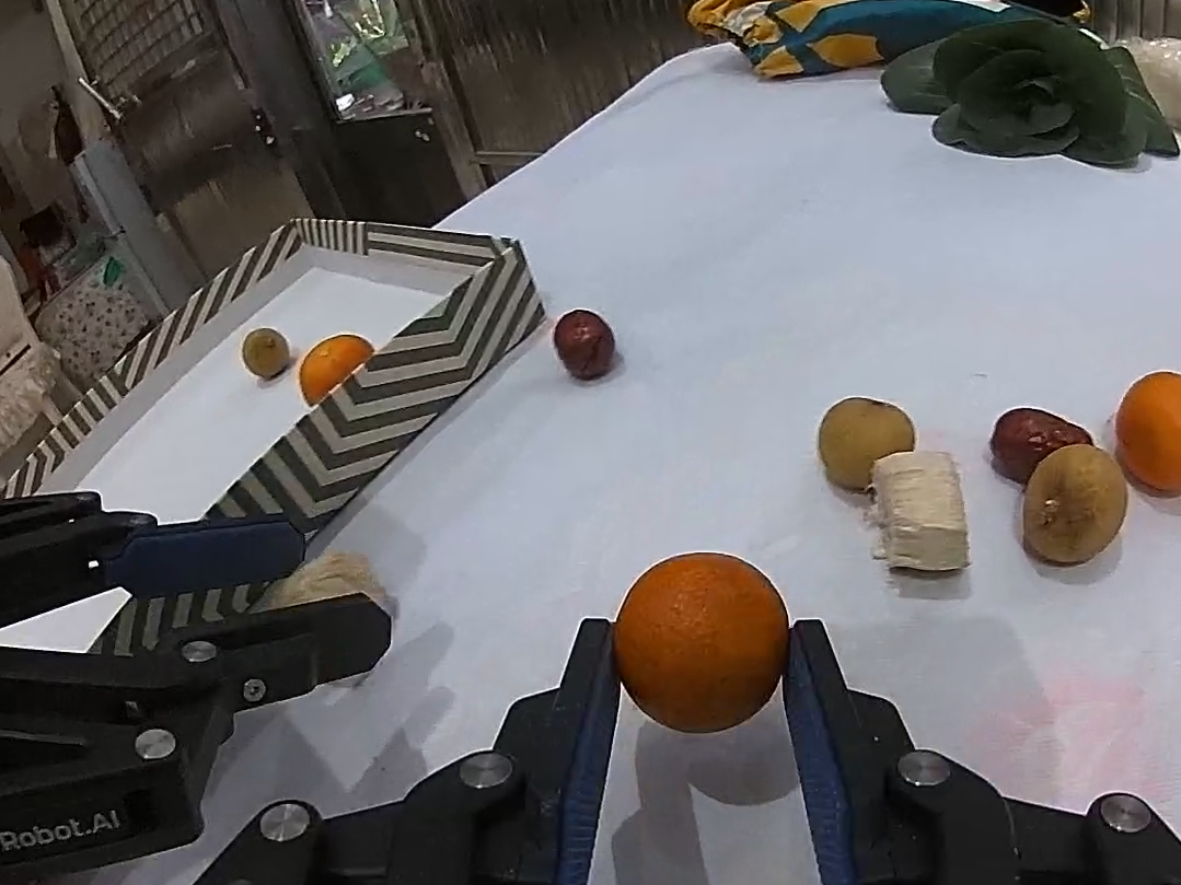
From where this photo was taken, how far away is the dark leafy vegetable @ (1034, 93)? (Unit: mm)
That's 297 millimeters.
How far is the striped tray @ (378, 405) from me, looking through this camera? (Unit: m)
Roughly 0.205 meters.
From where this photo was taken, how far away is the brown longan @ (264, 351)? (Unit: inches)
Estimated at 10.6 inches.
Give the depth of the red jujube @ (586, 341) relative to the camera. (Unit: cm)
Roughly 22.0 centimeters.
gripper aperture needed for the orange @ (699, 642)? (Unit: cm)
Maybe 3.0 centimeters.
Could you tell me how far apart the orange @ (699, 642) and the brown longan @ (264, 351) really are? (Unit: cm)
27.0 centimeters or so.
